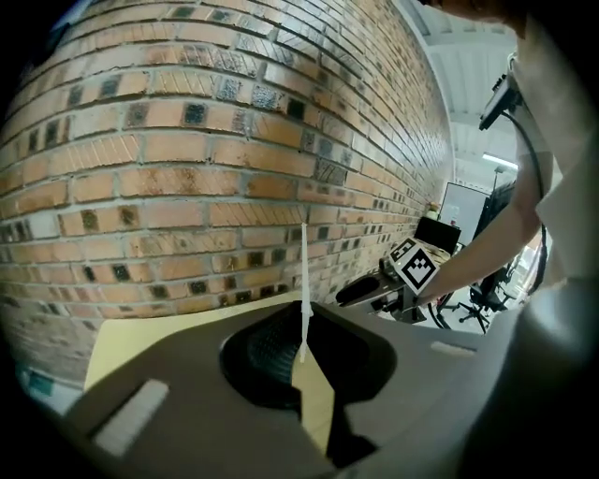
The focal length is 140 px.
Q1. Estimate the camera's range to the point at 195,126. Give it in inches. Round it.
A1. It's about 7 in away.

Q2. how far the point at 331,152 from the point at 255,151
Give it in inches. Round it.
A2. Straight line: 8 in.

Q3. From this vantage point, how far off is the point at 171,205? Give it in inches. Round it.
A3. Estimated at 8 in.

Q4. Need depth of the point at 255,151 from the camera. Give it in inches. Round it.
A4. I'd say 10 in.

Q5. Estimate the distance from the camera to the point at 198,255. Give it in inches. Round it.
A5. 10 in.

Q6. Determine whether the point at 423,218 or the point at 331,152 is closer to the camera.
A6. I'd say the point at 331,152.

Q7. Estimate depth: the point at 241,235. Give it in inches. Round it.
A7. 12 in or so.

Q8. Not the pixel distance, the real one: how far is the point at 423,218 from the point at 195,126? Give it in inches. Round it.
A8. It comes to 68 in.

